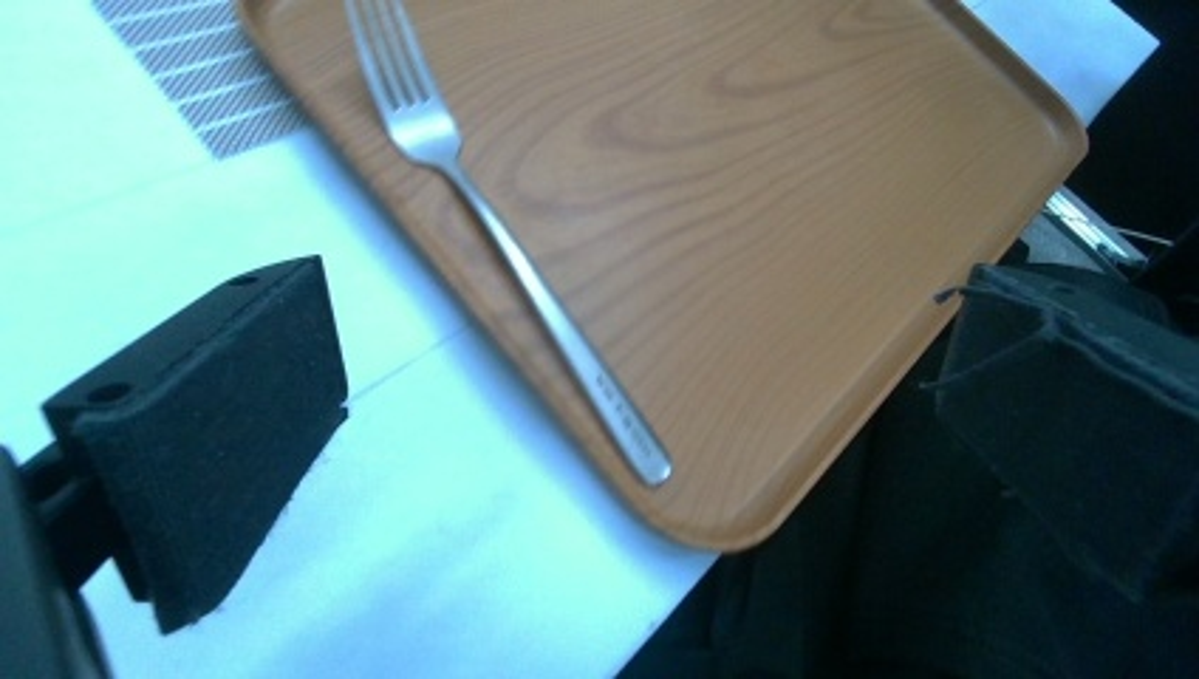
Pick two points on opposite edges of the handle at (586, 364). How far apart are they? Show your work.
True size ~ 13.0 cm
Edge pixels: (452, 164), (663, 480)
Apparent size = sqrt((663 - 452)**2 + (480 - 164)**2) = 380 px
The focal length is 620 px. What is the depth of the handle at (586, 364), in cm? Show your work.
Distance from the camera = focal length * true size / apparent size = 620 * 13.0 / 380 = 21.2 cm
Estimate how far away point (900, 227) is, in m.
0.283
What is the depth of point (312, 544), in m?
0.159
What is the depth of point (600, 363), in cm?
20.3
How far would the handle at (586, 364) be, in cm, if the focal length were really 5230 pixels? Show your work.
Distance from the camera = focal length * true size / apparent size = 5230 * 13.0 / 380 = 178.9 cm
